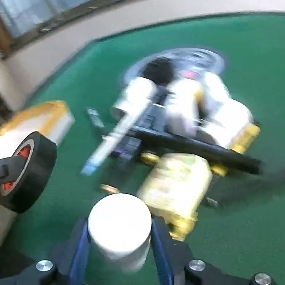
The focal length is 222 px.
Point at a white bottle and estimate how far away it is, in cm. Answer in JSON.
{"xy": [119, 234], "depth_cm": 9.9}
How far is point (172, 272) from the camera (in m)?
0.07
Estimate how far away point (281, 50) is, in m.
0.30
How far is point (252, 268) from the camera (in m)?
0.13
